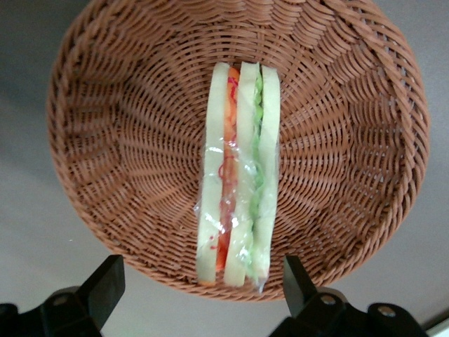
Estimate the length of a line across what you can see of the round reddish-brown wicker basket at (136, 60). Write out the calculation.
Physical size: about 28.7 cm
Opposite edges: (51, 150), (428, 150)
Size in pixels = 428 - 51 = 377 px
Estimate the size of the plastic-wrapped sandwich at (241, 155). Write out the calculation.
Physical size: about 15.9 cm
Opposite edges: (231, 285), (249, 63)
Size in pixels = sqrt((249 - 231)^2 + (285 - 63)^2) = 223 px
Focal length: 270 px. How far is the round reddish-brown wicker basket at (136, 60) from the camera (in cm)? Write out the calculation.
Depth = focal length * physical size / size in pixels = 270 * 28.7 / 377 = 20.6 cm
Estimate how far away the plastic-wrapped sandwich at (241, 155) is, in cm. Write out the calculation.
Depth = focal length * physical size / size in pixels = 270 * 15.9 / 223 = 19.3 cm
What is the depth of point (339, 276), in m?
0.244
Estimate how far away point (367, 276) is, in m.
0.319
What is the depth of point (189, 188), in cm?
27.3
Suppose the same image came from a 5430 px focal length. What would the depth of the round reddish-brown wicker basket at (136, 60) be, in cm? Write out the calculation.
Depth = focal length * physical size / size in pixels = 5430 * 28.7 / 377 = 413.4 cm
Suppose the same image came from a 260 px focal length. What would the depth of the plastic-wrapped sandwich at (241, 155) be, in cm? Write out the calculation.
Depth = focal length * physical size / size in pixels = 260 * 15.9 / 223 = 18.5 cm
